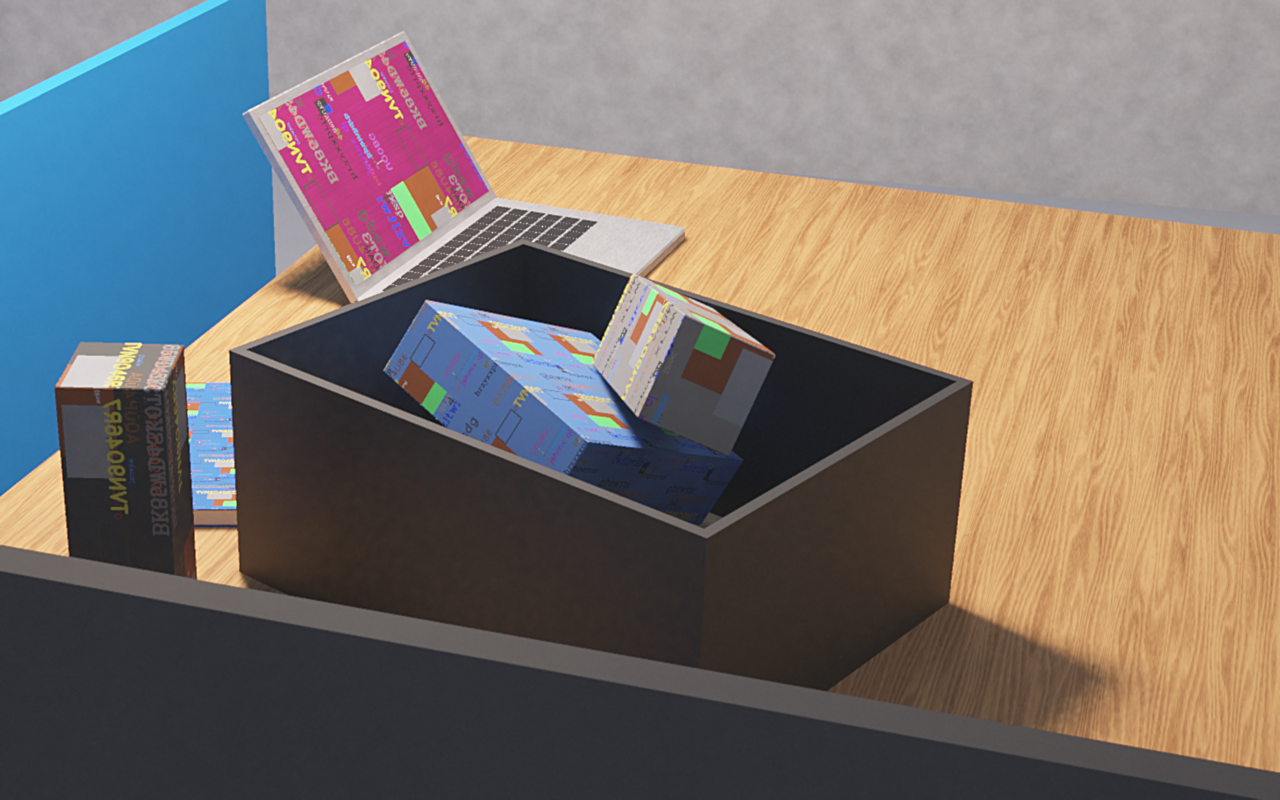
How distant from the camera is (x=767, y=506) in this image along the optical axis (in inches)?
49.25

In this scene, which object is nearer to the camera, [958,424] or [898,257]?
[958,424]

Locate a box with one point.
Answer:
(551, 407)

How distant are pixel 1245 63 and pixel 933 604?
3.49 m

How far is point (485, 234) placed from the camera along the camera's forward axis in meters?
2.11

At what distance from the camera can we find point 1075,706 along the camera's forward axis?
137.5 cm

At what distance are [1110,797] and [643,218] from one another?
1.48m

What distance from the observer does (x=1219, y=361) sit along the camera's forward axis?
6.270 feet

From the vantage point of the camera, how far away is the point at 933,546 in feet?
4.75

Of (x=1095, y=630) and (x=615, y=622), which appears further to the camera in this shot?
(x=1095, y=630)

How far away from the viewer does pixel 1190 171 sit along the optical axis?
15.655 feet

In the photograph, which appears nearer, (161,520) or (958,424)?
(161,520)

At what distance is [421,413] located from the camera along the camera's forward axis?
1595mm

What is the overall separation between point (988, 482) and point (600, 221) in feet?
2.07

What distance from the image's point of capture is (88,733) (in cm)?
89.2

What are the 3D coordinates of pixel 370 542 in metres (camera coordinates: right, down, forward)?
(-0.177, 0.094, 1.396)

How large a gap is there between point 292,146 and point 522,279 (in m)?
0.40

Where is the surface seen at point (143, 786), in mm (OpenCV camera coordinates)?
(-209, 163, 896)
